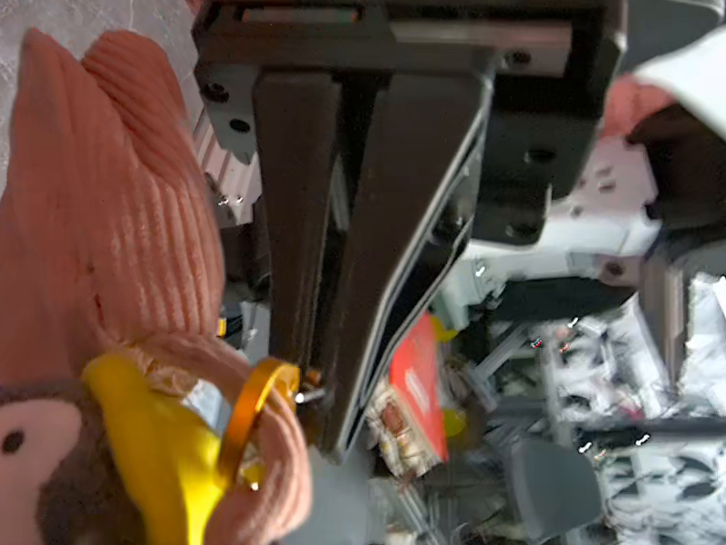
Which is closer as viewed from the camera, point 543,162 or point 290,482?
point 290,482

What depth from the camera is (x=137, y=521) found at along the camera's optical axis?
0.094 metres

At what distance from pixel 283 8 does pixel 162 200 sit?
63 mm

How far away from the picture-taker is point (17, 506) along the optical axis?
0.298 ft

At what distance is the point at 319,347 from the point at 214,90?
0.073 metres

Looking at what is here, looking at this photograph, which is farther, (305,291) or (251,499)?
(305,291)

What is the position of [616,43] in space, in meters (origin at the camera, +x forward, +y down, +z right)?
(0.152, -0.047, 0.051)

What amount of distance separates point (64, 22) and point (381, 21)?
14.76 inches

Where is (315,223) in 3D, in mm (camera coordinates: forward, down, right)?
(144, -11, -12)

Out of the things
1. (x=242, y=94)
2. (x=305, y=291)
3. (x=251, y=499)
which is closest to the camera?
(x=251, y=499)

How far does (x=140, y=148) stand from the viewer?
135mm

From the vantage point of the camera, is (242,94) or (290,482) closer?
(290,482)

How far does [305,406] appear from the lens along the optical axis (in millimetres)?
134

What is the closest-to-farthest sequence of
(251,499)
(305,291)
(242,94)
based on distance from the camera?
(251,499), (305,291), (242,94)

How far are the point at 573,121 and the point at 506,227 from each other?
3.2 centimetres

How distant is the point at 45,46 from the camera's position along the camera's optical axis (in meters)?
0.128

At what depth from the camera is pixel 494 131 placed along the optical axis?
0.559ft

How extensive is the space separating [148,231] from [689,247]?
15.13 inches

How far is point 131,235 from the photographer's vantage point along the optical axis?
12.5 cm

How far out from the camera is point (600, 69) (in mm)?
157

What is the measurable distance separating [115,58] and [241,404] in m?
0.086

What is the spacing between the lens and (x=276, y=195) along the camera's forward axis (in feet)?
0.477

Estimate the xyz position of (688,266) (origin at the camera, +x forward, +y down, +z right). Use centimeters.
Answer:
(44.4, -0.7, 18.0)
